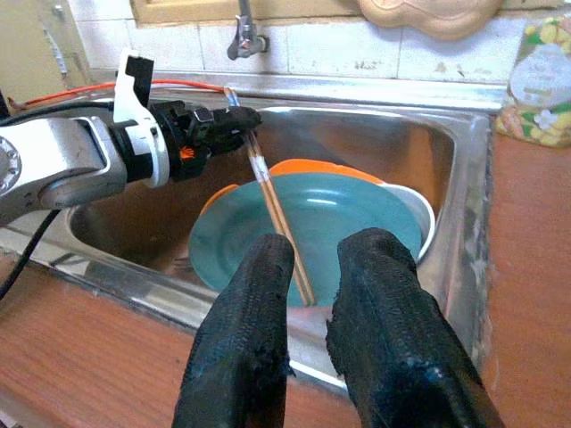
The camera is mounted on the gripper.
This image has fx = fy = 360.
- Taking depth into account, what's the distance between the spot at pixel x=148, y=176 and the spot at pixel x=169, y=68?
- 21.5 inches
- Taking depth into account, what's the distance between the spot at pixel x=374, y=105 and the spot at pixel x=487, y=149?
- 7.8 inches
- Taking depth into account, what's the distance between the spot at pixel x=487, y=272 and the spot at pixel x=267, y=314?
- 8.3 inches
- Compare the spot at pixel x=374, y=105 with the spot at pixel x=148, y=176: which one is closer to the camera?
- The spot at pixel x=148, y=176
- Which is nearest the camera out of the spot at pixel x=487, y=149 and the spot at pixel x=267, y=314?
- The spot at pixel x=267, y=314
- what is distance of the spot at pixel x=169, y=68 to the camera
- 30.0 inches
